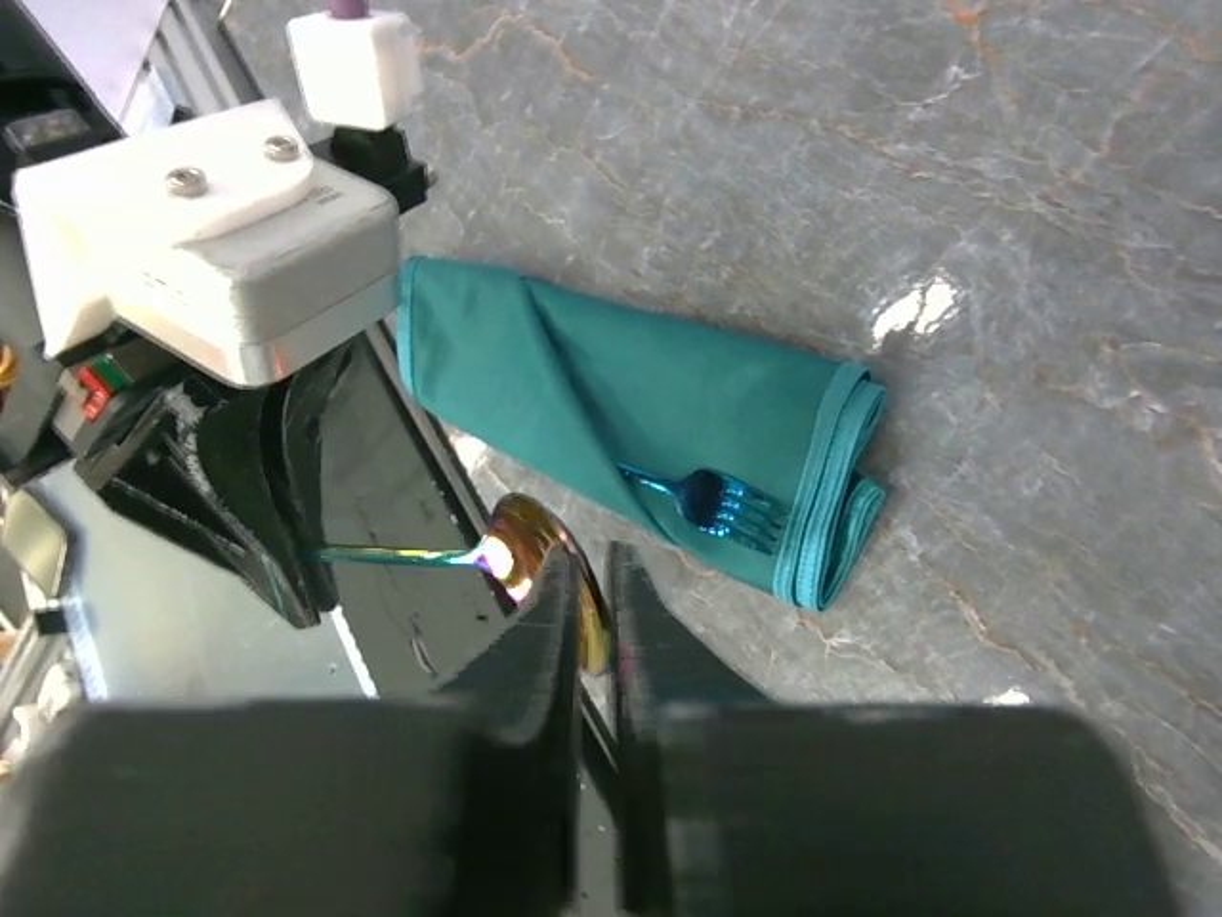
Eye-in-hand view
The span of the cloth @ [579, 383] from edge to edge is 86 millimetres.
